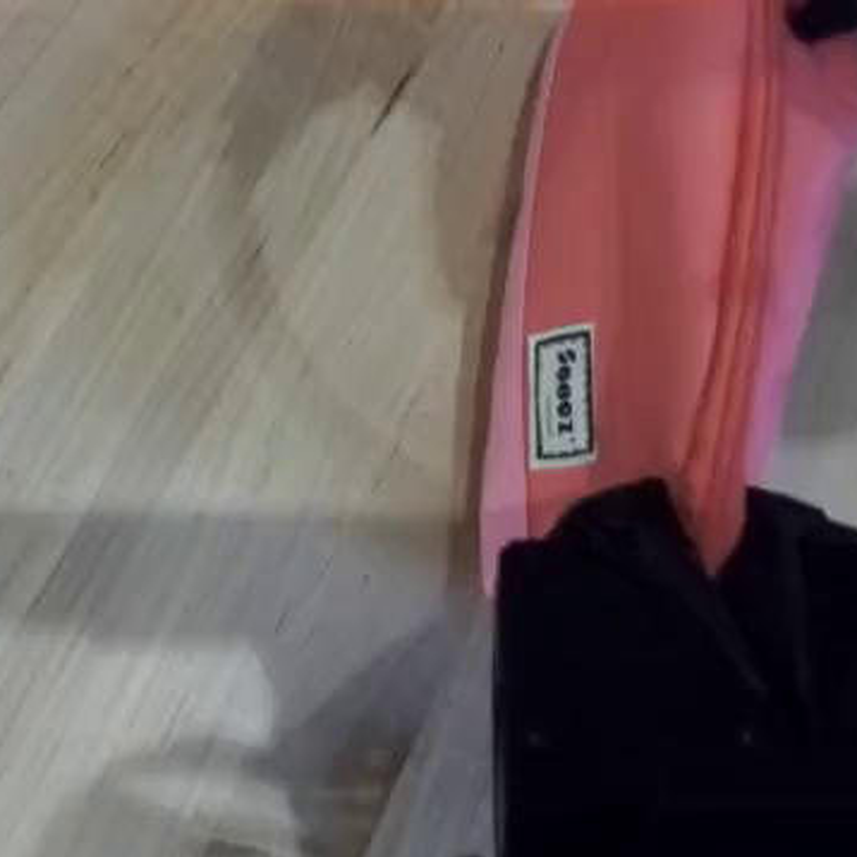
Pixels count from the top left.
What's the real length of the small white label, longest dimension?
roughly 3 centimeters
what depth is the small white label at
roughly 21 centimeters
